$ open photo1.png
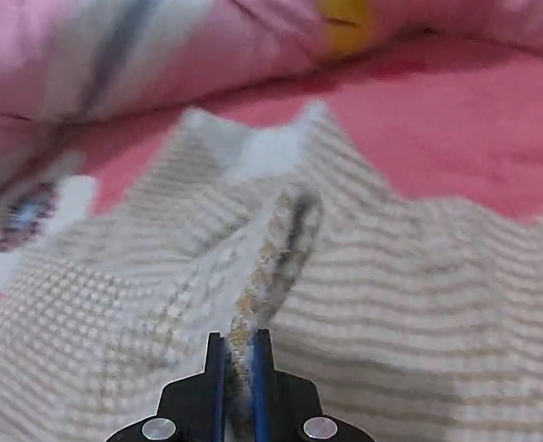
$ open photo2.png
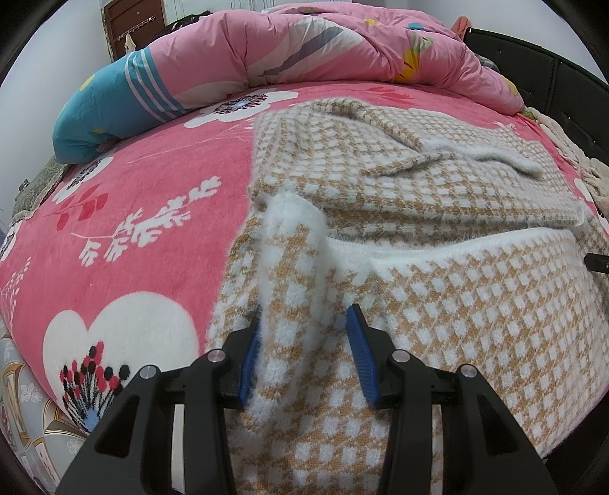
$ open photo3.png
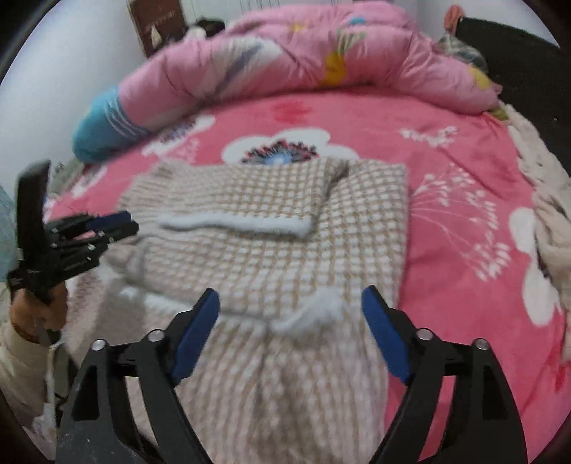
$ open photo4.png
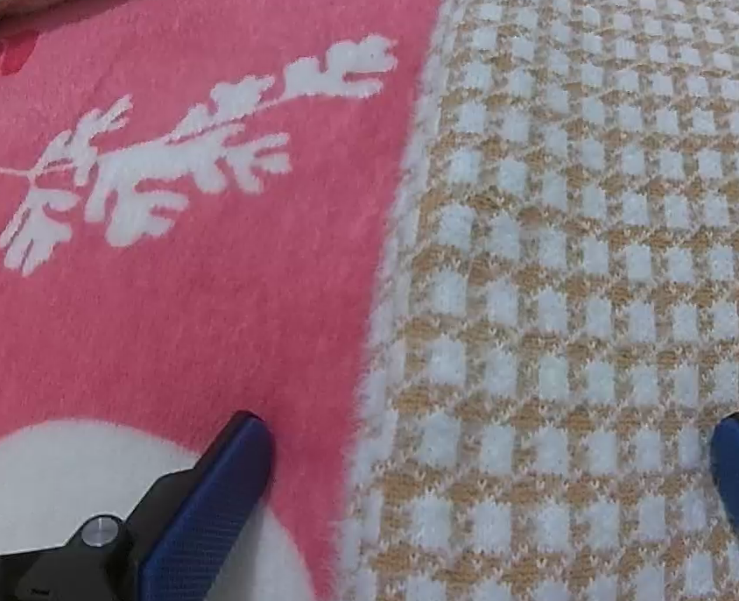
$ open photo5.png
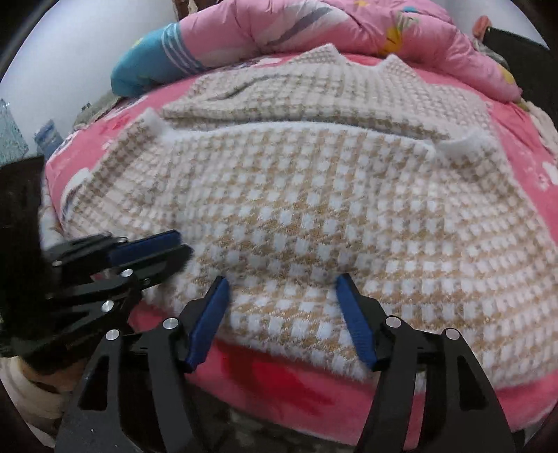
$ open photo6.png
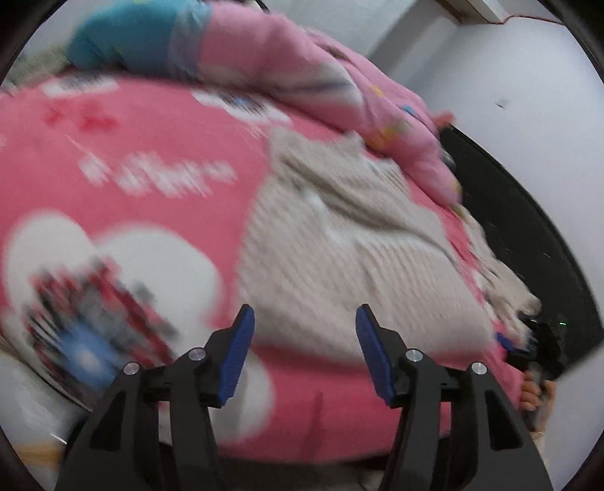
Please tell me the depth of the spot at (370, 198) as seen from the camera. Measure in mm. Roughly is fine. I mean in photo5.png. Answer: 124 mm
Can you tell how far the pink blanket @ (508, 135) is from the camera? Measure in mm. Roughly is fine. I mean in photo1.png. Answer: 334 mm
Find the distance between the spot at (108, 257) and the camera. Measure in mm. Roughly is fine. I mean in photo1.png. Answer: 353 mm
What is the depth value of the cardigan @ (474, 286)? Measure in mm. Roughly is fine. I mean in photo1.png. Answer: 244 mm
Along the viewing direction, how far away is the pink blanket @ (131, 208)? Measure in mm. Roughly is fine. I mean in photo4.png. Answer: 141 mm
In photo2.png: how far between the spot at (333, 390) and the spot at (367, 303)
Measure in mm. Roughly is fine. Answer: 46 mm
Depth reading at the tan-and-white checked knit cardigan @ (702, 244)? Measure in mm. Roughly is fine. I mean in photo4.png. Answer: 96 mm
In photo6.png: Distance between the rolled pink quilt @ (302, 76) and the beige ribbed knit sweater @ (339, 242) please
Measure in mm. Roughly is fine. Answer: 559 mm
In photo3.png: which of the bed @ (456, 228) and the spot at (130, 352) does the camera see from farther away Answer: the bed @ (456, 228)
